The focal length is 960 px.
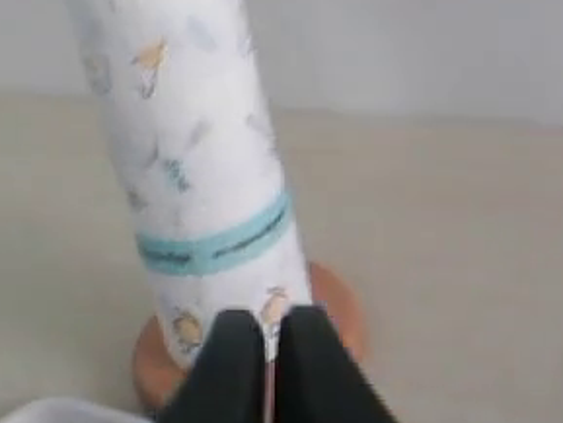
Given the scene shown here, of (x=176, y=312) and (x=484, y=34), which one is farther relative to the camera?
(x=484, y=34)

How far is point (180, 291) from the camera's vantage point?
0.495 meters

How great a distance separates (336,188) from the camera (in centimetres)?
70.4

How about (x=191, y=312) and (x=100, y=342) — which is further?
(x=100, y=342)

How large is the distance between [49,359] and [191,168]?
0.660 feet

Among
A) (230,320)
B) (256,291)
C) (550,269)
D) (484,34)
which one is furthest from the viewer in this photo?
(484,34)

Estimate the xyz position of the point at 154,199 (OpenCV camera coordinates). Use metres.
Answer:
(-0.062, -0.006, 0.474)

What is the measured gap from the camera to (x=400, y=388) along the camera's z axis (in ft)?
1.654

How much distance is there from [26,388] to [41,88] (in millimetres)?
503

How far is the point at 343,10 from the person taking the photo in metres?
0.735

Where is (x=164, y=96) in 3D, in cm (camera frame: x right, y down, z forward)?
(-5.5, -5.4, 44.6)

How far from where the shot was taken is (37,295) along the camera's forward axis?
670 millimetres

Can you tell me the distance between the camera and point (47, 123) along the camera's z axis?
957 millimetres

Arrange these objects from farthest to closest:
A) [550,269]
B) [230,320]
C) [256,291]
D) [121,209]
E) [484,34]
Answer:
[121,209] → [484,34] → [550,269] → [256,291] → [230,320]

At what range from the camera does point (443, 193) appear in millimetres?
661

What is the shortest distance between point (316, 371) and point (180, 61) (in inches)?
13.95

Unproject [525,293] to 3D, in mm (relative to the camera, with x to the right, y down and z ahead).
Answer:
(136, 45, 546)

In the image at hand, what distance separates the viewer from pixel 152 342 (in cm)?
56.0

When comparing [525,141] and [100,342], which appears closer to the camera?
[100,342]

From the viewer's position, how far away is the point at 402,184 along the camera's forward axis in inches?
27.00

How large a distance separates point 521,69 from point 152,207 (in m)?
0.326

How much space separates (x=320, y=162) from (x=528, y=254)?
8.51 inches

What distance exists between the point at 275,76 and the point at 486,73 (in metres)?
0.195
